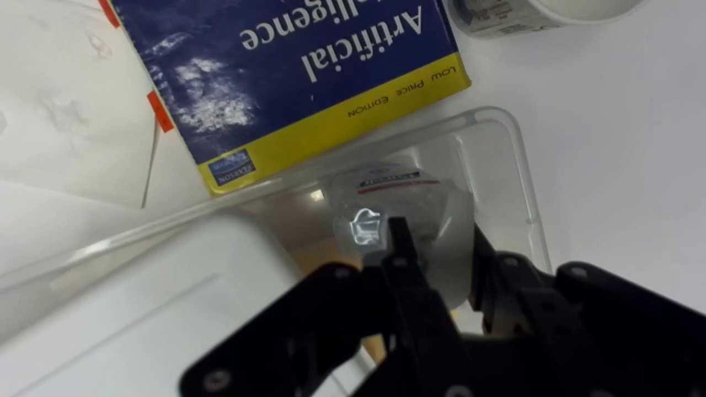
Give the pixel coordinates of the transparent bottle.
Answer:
(380, 203)

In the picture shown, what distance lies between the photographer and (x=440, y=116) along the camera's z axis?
0.311 meters

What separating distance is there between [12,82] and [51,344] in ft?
0.608

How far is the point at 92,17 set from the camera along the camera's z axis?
0.261 metres

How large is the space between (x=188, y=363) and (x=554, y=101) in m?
0.315

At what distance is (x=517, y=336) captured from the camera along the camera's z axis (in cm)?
9.8

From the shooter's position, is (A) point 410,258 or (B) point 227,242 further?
(B) point 227,242

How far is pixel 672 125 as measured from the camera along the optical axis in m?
0.347

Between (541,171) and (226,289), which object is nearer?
(226,289)

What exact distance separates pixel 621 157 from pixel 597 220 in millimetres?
57

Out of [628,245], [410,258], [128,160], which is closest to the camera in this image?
[410,258]

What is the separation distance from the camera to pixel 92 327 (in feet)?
0.589

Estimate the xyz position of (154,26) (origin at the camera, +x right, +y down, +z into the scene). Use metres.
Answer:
(-0.116, -0.100, 0.233)

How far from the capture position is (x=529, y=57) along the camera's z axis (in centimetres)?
31.5

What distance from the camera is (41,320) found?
0.587 ft

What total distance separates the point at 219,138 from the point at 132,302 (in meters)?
0.110

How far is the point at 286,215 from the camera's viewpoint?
11.85 inches

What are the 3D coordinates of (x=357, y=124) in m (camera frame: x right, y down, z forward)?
(0.000, -0.049, 0.263)
